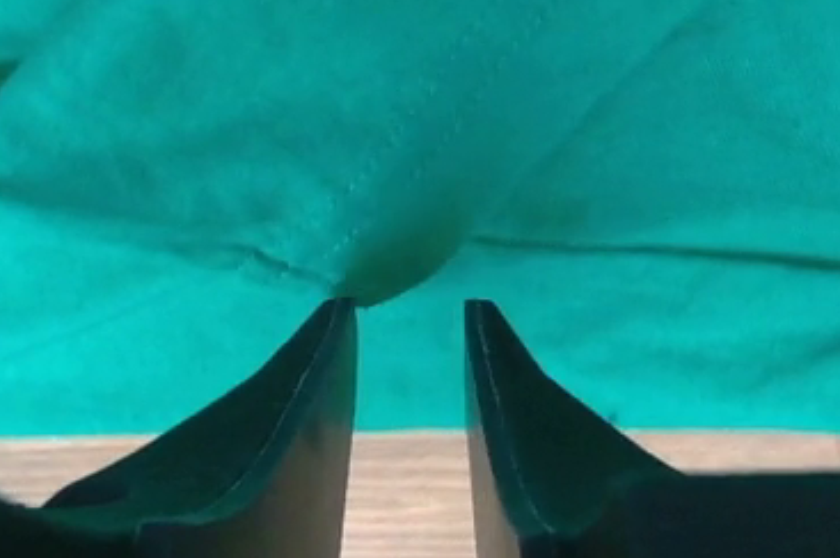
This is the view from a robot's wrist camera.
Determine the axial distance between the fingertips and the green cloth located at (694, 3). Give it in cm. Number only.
1.9

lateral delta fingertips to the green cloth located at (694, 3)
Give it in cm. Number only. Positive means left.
-4.1

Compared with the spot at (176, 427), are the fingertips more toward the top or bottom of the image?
top

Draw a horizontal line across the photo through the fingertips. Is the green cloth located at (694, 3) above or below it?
above

